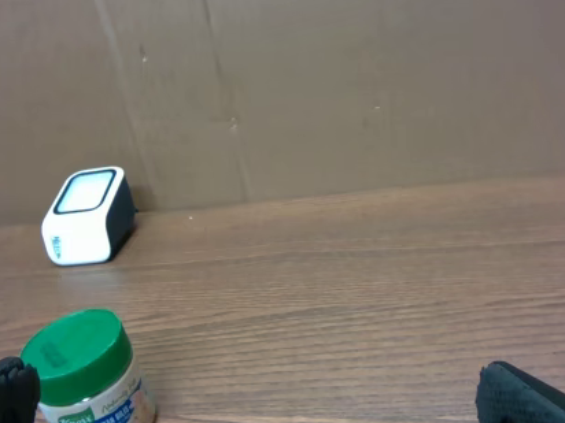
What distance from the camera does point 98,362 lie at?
0.263 meters

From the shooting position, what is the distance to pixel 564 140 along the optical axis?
55.6 centimetres

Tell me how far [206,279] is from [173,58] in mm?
297

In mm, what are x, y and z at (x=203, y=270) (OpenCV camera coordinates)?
(-89, 67, 500)

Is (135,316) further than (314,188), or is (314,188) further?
(314,188)

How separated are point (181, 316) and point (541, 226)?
0.377 m

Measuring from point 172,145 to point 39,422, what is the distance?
39.9cm

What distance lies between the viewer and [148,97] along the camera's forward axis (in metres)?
0.607

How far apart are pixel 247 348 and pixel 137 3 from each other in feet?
1.457

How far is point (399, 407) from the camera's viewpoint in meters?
0.297

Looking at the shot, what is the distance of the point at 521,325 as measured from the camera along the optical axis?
0.347 m

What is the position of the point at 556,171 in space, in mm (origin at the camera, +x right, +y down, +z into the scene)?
(346, -50, 574)

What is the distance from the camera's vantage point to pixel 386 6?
1.698 ft

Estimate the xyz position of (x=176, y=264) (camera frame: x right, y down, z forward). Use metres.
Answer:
(-0.126, 0.063, 0.519)

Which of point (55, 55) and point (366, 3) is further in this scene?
point (55, 55)

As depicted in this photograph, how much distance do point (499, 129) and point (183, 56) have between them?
41.0 cm

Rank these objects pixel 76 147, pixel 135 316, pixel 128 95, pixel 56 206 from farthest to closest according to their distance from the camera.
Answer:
pixel 76 147
pixel 128 95
pixel 56 206
pixel 135 316

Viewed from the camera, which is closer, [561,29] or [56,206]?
[561,29]

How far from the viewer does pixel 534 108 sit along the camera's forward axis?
0.545 metres

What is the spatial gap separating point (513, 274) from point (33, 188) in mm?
690

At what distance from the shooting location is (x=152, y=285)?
486 mm

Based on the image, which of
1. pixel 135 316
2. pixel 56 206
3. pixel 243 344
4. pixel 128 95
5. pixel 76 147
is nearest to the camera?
pixel 243 344

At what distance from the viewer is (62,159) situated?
0.673 meters
